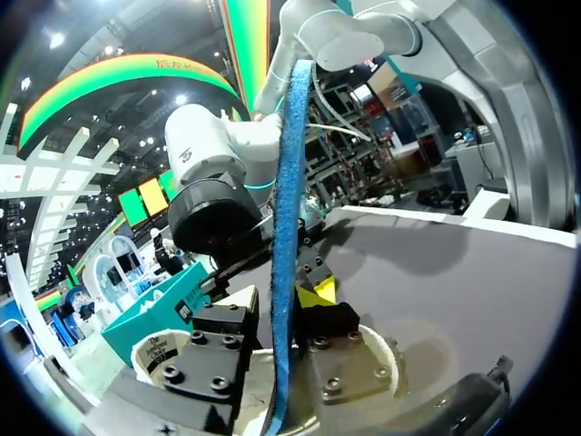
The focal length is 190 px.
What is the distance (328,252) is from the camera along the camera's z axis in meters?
0.51

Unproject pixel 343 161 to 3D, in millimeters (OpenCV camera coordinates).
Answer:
(758, -712, 2290)

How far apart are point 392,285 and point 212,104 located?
628.6 centimetres

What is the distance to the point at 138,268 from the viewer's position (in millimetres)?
4718

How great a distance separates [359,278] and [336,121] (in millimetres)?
2392

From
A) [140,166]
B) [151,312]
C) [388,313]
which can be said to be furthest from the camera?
[140,166]

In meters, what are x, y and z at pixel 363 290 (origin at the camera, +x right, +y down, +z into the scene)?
(0.131, 0.120, 0.281)

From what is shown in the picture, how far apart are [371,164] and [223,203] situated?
3.10 m

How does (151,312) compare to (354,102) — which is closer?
(151,312)

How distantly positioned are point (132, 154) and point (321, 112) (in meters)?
6.21

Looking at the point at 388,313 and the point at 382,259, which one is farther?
the point at 382,259

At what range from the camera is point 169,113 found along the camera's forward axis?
4.24 m

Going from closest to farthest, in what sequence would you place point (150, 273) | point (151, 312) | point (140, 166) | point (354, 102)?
point (151, 312)
point (354, 102)
point (150, 273)
point (140, 166)

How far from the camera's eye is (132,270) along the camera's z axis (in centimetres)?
447.8

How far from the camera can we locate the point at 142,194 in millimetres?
5741

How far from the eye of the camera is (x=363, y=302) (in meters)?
0.26

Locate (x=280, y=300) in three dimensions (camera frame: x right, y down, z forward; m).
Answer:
(-0.001, 0.032, 0.070)

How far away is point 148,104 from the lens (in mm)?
3496

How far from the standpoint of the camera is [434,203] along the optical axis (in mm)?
1676

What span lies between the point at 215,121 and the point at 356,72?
671.6 cm

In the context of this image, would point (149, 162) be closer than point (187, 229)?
No

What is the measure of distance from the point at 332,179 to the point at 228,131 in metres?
2.36

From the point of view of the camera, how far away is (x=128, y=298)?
3702 mm
